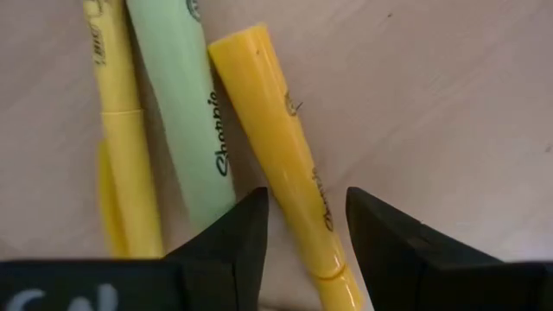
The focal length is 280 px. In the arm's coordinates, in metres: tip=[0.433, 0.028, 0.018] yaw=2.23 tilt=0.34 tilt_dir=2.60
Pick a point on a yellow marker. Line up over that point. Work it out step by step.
Yellow marker: at (143, 195)
Spot straight below the gripper: (302, 204)
Error right in the picture ≈ -0.056 m
Error up in the picture ≈ 0.011 m
Picture right, in the arm's axes = (cos(yaw), sin(yaw)) = (cos(2.23), sin(2.23)) = (-0.612, 0.790)
Picture up, in the arm's axes = (-sin(yaw), cos(yaw)) = (-0.790, -0.612)
Move = error right × picture right + error up × picture up = -0.056 × (-0.612, 0.790) + 0.011 × (-0.790, -0.612) = (0.026, -0.051) m
Target = tip + move = (0.433, 0.028) + (0.026, -0.051) = (0.459, -0.023) m
Length of the move = √(0.026² + (-0.051)²) = 0.057 m
Lined up before moving (within 0.02 m)? 0.057 ≥ 0.02, so no
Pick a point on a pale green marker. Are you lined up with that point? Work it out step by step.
Pale green marker: at (166, 18)
Spot straight below the gripper: (302, 204)
Error right in the picture ≈ -0.045 m
Error up in the picture ≈ 0.061 m
Picture right, in the arm's axes = (cos(yaw), sin(yaw)) = (cos(2.23), sin(2.23)) = (-0.612, 0.790)
Picture up, in the arm's axes = (-sin(yaw), cos(yaw)) = (-0.790, -0.612)
Move = error right × picture right + error up × picture up = -0.045 × (-0.612, 0.790) + 0.061 × (-0.790, -0.612) = (-0.021, -0.073) m
Target = tip + move = (0.433, 0.028) + (-0.021, -0.073) = (0.412, -0.045) m
Length of the move = √((-0.021)² + (-0.073)²) = 0.076 m
Lined up (within 0.02 m)? 0.076 ≥ 0.02, so no
